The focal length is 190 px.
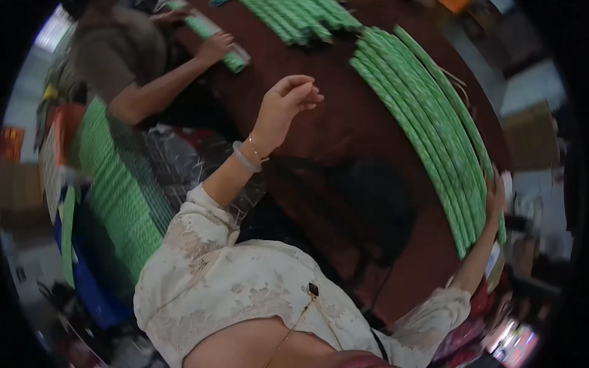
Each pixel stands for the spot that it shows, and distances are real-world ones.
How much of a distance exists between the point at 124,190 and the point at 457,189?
51.70 inches

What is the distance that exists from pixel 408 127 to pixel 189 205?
1.751 ft

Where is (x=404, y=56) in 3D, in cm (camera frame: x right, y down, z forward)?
(30.6, -35.3, 37.3)

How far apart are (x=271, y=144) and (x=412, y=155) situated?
370mm

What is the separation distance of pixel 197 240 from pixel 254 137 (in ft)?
0.539

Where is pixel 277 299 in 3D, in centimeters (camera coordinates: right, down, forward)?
(-1.9, 13.2, 18.9)

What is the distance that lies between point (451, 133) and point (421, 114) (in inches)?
3.98

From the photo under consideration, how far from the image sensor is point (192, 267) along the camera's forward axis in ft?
0.524

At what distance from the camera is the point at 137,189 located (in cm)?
65.4

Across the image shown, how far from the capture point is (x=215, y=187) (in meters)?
0.311

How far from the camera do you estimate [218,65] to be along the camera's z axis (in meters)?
0.455

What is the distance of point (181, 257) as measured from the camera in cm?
16.7

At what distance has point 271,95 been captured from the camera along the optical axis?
0.265 m

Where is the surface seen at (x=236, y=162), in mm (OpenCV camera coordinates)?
(-92, -34, 293)

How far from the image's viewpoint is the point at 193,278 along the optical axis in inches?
6.01

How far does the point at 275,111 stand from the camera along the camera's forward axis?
253 millimetres

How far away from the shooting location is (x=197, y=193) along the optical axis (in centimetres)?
31.3

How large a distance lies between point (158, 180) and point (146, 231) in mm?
331
